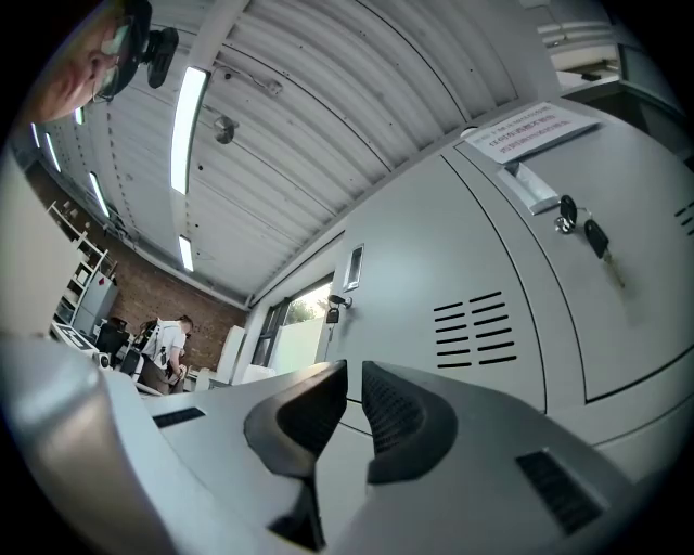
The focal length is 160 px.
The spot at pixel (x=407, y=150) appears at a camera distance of 106 cm.
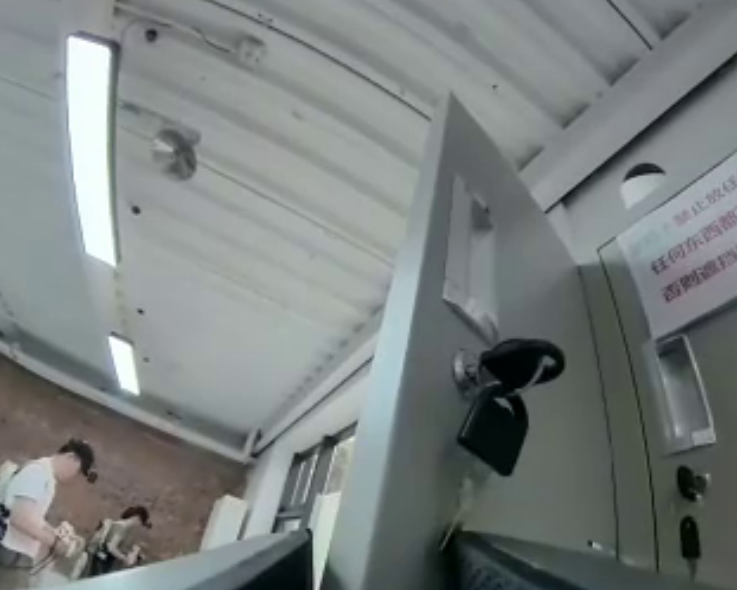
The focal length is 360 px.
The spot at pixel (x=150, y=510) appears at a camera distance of 364 cm.
